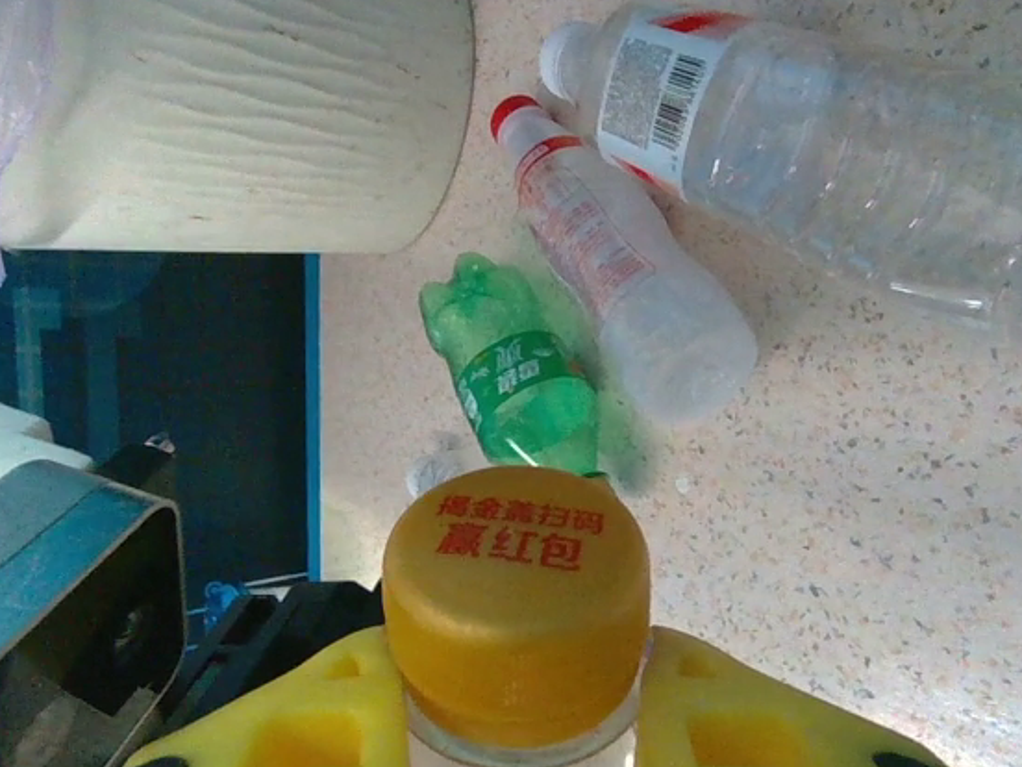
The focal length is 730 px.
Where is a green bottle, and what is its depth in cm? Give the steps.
Location: (526, 401)
Edges: (459, 397), (562, 345)
Span in the image = √((562 − 459)² + (397 − 345)²) = 115 px
Real span ≈ 5.5 cm
Depth = focal length × real span ÷ span in the image = 730 × 5.5 ÷ 115 = 34.9 cm
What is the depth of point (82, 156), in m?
0.336
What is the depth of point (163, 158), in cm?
36.3
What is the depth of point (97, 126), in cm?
33.1
